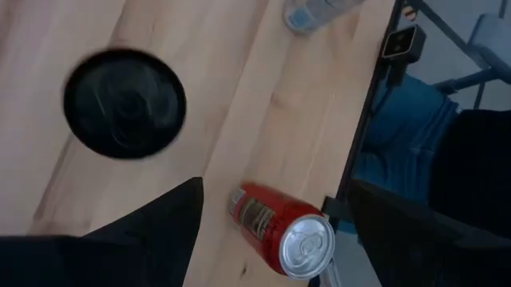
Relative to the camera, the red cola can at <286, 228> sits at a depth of 20.7 cm.
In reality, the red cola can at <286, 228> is 6.3 cm wide.
